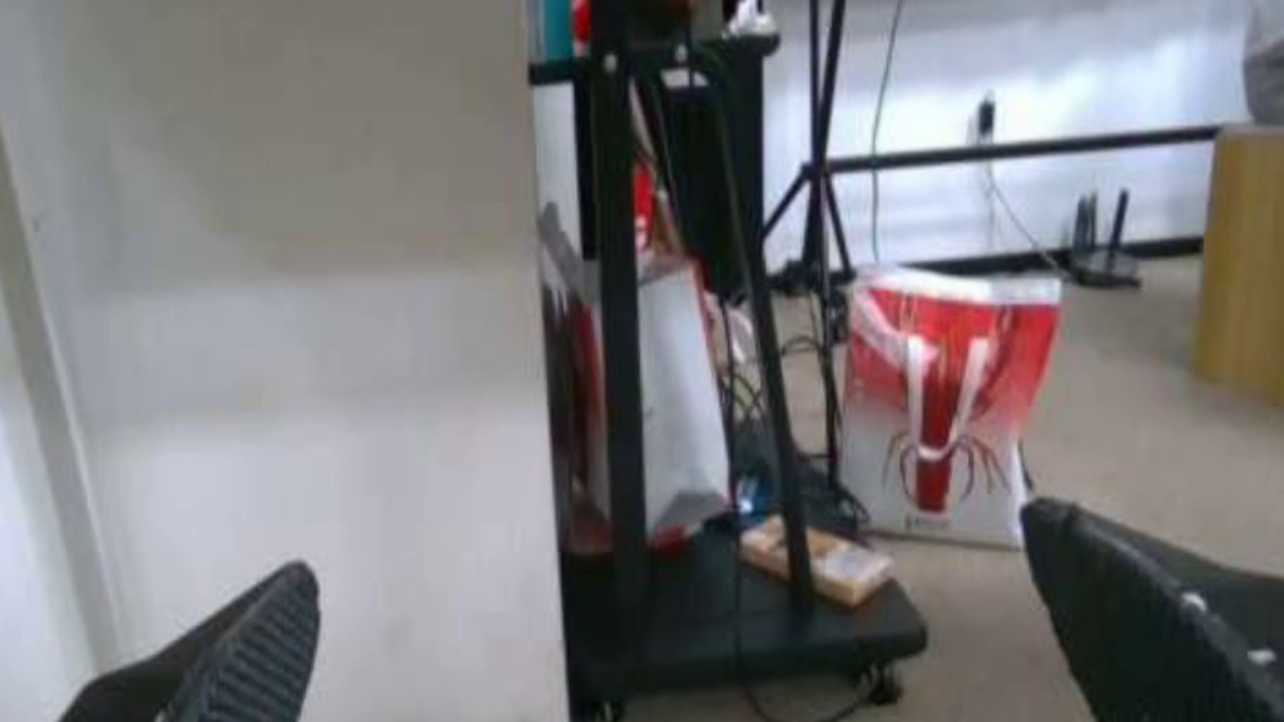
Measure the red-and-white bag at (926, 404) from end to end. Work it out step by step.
Actual size ≈ 25.2 cm
Opposite edges: (847, 400), (1027, 411)
Size in pixels = √((1027 - 847)² + (411 - 400)²) = 180 px
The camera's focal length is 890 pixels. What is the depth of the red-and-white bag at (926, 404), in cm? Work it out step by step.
Depth = focal length · actual size / size in pixels = 890 · 25.2 / 180 = 124.6 cm
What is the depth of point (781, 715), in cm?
103.8
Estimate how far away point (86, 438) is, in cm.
82.7
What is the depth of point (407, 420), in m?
0.845
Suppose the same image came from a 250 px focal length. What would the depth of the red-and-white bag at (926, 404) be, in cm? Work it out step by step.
Depth = focal length · actual size / size in pixels = 250 · 25.2 / 180 = 35.0 cm
